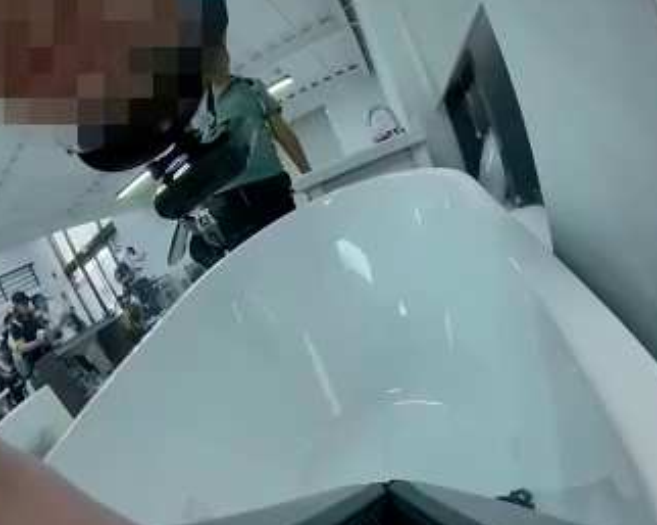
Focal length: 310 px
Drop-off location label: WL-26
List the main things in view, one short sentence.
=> There's a glossy white tub, a counter with a curved faucet, a person standing nearby, more people and tables in the background, windows and ceiling lights.
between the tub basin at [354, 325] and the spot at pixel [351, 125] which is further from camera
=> spot at pixel [351, 125]
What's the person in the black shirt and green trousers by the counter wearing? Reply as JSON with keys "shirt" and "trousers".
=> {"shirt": "green", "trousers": "black"}
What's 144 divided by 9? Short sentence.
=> 144 divided by 9 is 16.
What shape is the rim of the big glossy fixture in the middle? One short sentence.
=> Its rim is a smooth curve with rounded corners.
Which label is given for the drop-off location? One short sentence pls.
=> The drop-off location label is WL-26.
